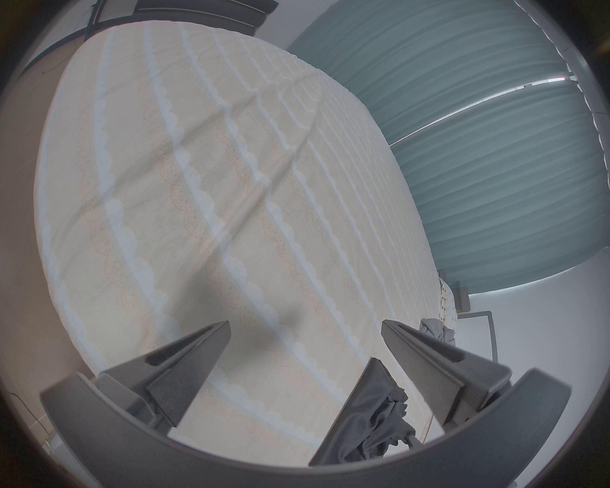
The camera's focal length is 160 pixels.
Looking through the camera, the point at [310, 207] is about twenty-four centimetres away.
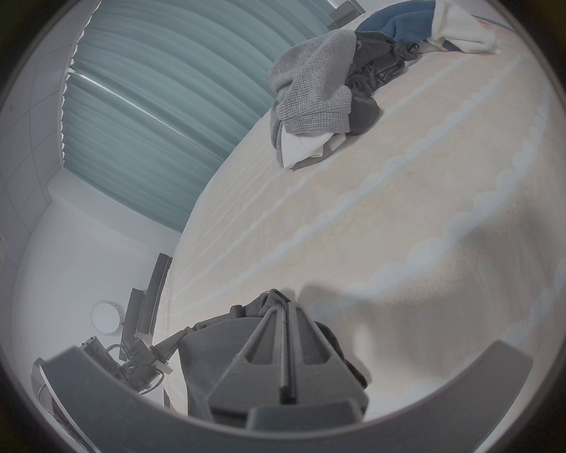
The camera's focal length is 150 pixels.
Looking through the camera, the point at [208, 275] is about thirty-one centimetres away.
